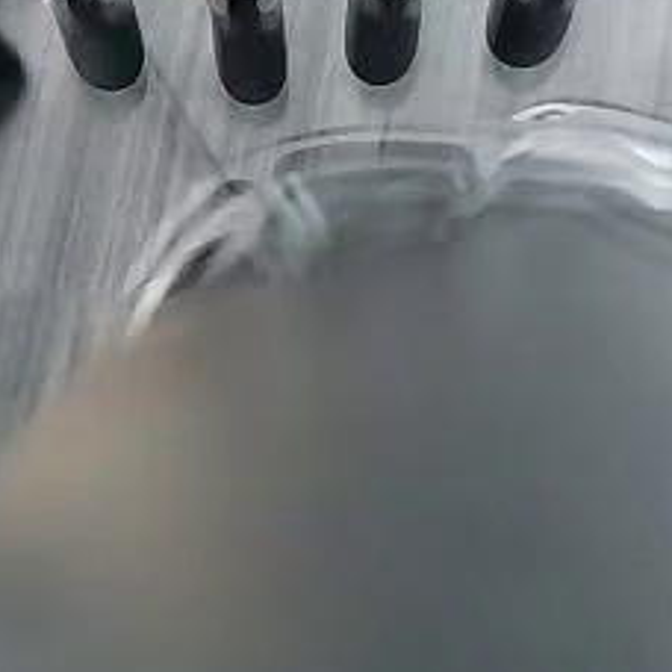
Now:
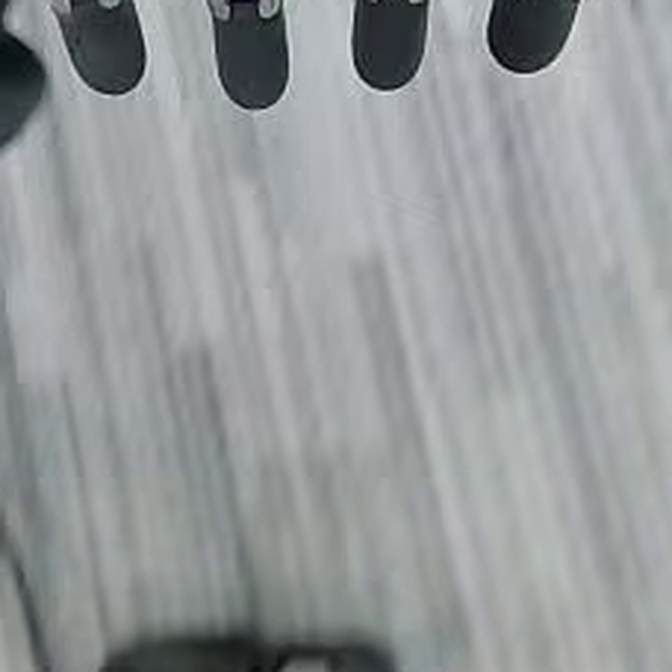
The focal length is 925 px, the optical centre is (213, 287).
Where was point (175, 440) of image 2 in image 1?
hidden
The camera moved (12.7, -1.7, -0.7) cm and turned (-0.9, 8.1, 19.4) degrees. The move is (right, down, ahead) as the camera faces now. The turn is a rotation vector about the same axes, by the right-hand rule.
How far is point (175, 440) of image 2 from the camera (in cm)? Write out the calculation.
Same point in image 1: hidden, so can't triangulate
Depth ≈ 60.4 cm
